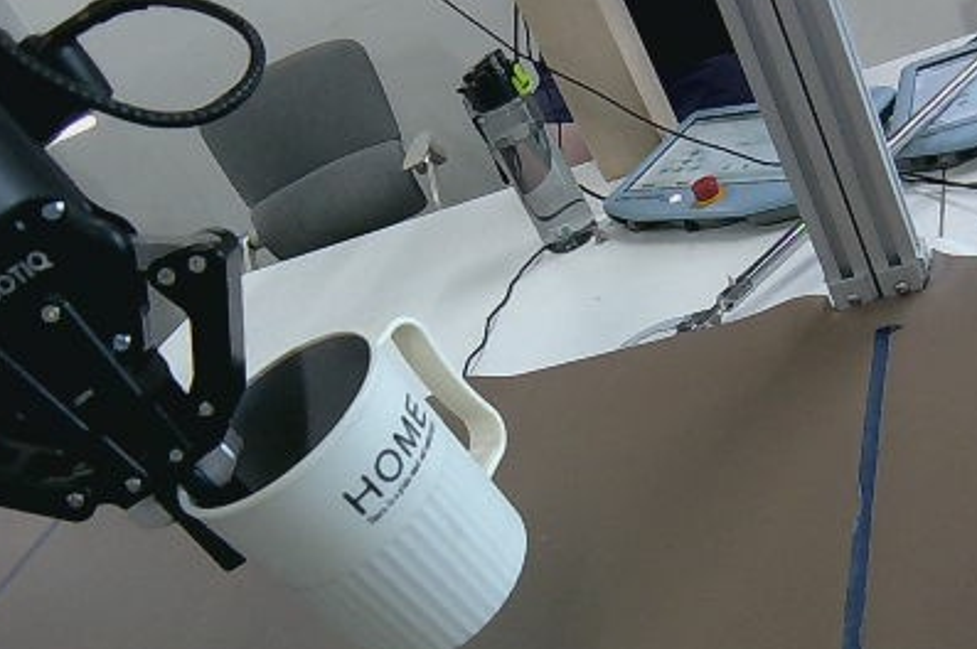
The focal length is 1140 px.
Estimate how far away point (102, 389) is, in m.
0.36
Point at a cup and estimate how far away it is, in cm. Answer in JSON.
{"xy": [380, 515], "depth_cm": 36.2}
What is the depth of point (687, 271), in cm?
116.3
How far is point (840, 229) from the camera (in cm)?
72.9
